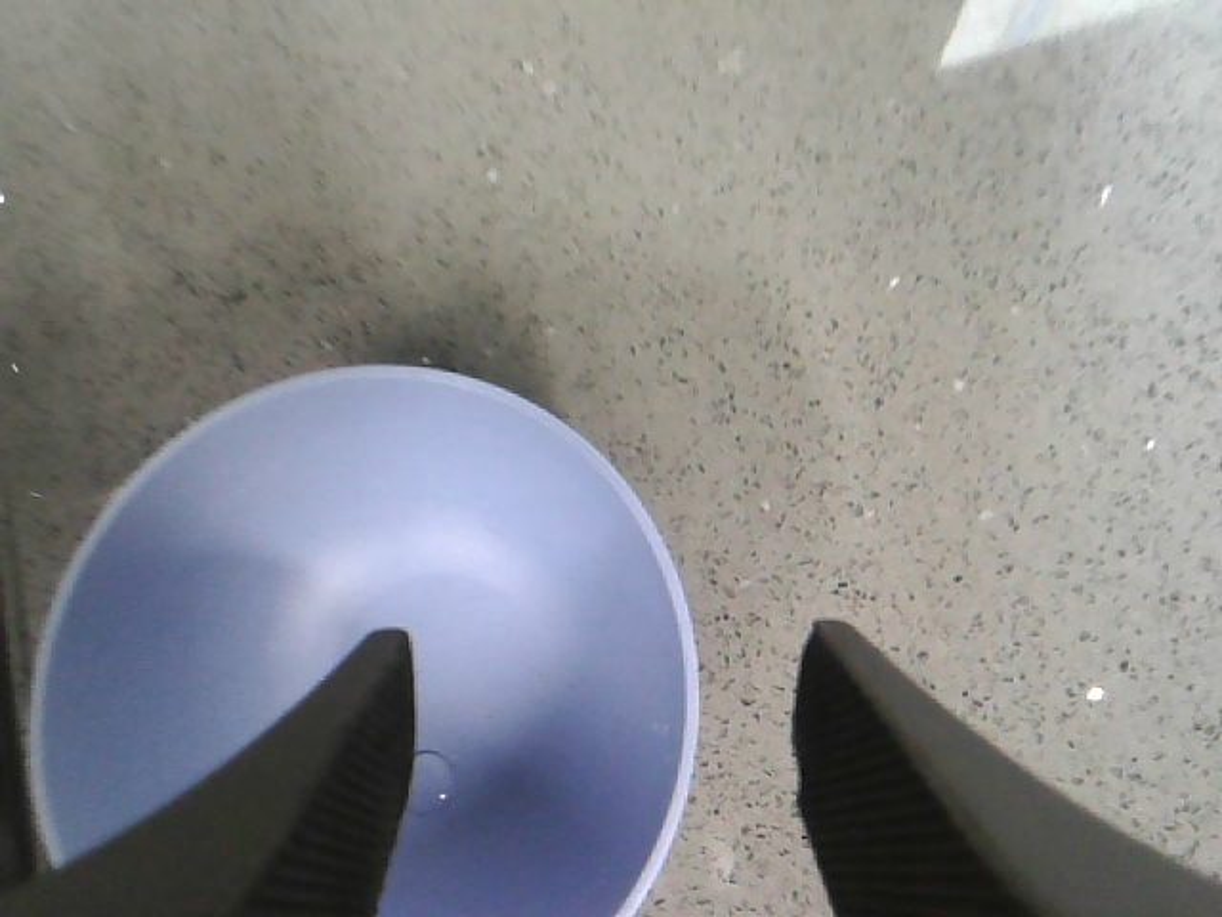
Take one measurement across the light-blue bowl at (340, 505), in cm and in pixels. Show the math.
Real span ≈ 14.9 cm
Edge pixels: (62, 586), (695, 689)
Apparent span = √((695 - 62)² + (689 - 586)²) = 641 px
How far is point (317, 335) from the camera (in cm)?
31.2
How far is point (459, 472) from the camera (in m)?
0.262
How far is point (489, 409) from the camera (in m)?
0.228
